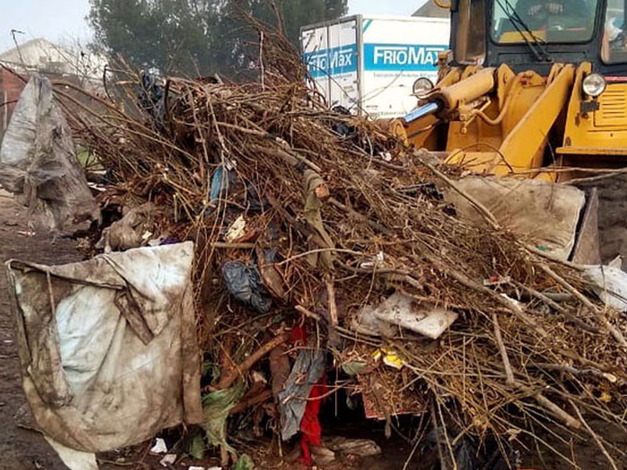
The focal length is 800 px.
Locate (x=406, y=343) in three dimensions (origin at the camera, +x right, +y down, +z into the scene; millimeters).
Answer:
(408, 477, 3553)

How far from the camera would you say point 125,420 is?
11.0 ft

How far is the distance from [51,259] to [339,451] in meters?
5.01

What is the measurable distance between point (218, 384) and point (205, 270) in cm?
55

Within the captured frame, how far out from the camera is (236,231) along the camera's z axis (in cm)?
399

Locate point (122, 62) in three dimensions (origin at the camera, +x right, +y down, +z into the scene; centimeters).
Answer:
(-122, -110, 503)

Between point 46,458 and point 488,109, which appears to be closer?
point 46,458

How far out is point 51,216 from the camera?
436 cm

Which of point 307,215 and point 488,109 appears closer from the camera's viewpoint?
point 307,215

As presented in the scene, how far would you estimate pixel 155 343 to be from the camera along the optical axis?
3.44m

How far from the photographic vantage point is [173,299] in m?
3.47

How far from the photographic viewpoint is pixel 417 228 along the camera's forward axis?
13.1 feet

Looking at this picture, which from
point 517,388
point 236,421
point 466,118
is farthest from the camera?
point 466,118

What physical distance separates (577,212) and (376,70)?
12624mm

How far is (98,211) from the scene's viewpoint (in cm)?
450

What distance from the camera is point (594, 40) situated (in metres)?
5.62

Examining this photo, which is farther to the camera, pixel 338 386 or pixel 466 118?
pixel 466 118

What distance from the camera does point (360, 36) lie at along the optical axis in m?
16.1

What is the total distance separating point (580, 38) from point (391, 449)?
3227mm

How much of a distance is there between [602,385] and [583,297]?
16.5 inches

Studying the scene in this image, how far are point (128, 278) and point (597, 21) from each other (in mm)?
3881

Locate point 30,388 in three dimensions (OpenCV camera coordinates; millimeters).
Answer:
(-1112, 605, 3082)

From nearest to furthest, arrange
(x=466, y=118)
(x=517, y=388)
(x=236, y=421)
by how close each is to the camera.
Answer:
(x=517, y=388) < (x=236, y=421) < (x=466, y=118)
